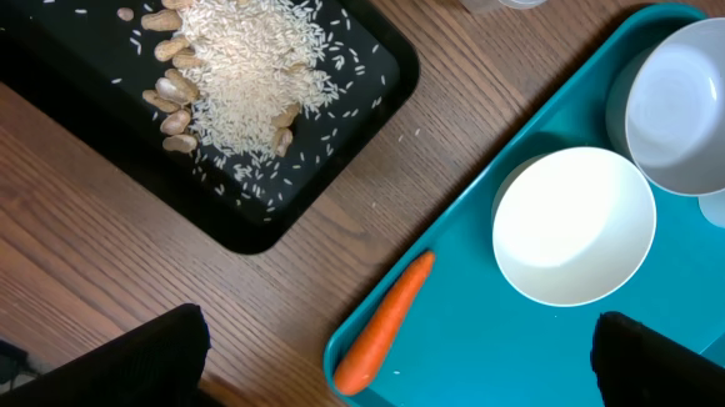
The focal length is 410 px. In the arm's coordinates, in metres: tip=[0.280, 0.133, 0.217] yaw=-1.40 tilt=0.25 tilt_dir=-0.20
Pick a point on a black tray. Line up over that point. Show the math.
Black tray: at (68, 50)
Spot straight below the gripper: (372, 162)
Error right in the picture ≈ -0.209 m
Error up in the picture ≈ 0.080 m
Picture right, in the arm's axes = (cos(yaw), sin(yaw)) = (cos(-1.40), sin(-1.40)) = (0.170, -0.985)
Picture up, in the arm's axes = (-sin(yaw), cos(yaw)) = (0.985, 0.170)
Move = error right · picture right + error up · picture up = -0.209 · (0.170, -0.985) + 0.080 · (0.985, 0.170) = (0.043, 0.219) m
New position = tip + move = (0.280, 0.133) + (0.043, 0.219) = (0.323, 0.352) m
Length of the move = √(0.043² + 0.219²) = 0.223 m
Already lined up (within 0.02 m)? 0.223 ≥ 0.02, so no
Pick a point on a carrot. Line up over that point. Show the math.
Carrot: at (359, 367)
Spot straight below the gripper: (372, 162)
Error right in the picture ≈ -0.013 m
Error up in the picture ≈ -0.160 m
Picture right, in the arm's axes = (cos(yaw), sin(yaw)) = (cos(-1.40), sin(-1.40)) = (0.170, -0.985)
Picture up, in the arm's axes = (-sin(yaw), cos(yaw)) = (0.985, 0.170)
Move = error right · picture right + error up · picture up = -0.013 · (0.170, -0.985) + (-0.160) · (0.985, 0.170) = (-0.160, -0.014) m
New position = tip + move = (0.280, 0.133) + (-0.160, -0.014) = (0.120, 0.119) m
Length of the move = √((-0.160)² + (-0.014)²) = 0.161 m
Already lined up (within 0.02 m)? 0.161 ≥ 0.02, so no
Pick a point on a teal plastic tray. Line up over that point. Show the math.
Teal plastic tray: at (490, 350)
Spot straight below the gripper: (372, 162)
Error right in the picture ≈ 0.103 m
Error up in the picture ≈ -0.170 m
Picture right, in the arm's axes = (cos(yaw), sin(yaw)) = (cos(-1.40), sin(-1.40)) = (0.170, -0.985)
Picture up, in the arm's axes = (-sin(yaw), cos(yaw)) = (0.985, 0.170)
Move = error right · picture right + error up · picture up = 0.103 · (0.170, -0.985) + (-0.170) · (0.985, 0.170) = (-0.150, -0.130) m
New position = tip + move = (0.280, 0.133) + (-0.150, -0.130) = (0.130, 0.003) m
Length of the move = √((-0.150)² + (-0.130)²) = 0.198 m
Already lined up (within 0.02 m)? 0.198 ≥ 0.02, so no
